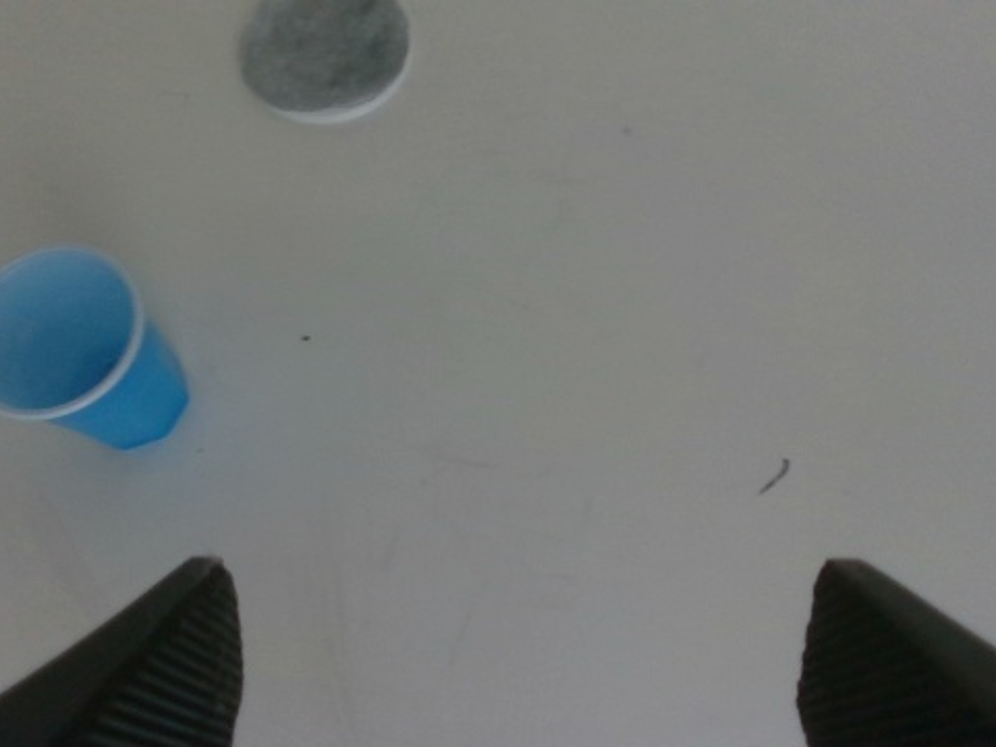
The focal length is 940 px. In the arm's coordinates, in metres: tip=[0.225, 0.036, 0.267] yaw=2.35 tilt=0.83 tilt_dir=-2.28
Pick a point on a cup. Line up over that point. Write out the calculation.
Cup: at (71, 345)
Going straight down, the gripper lands: below the picture
Offset right in the picture ~ -0.197 m
Offset up in the picture ~ 0.168 m
Picture right, in the arm's axes = (cos(yaw), sin(yaw)) = (cos(2.35), sin(2.35)) = (-0.703, 0.711)
Picture up, in the arm's axes = (-sin(yaw), cos(yaw)) = (-0.711, -0.703)
Move = offset right * picture right + offset up * picture up = -0.197 * (-0.703, 0.711) + 0.168 * (-0.711, -0.703) = (0.019, -0.258) m
New position = tip + move = (0.225, 0.036) + (0.019, -0.258) = (0.244, -0.222) m
Distance to move = sqrt(0.019**2 + (-0.258)**2) = 0.259 m
Already lined up (within 0.02 m)? 0.259 >= 0.02, so no
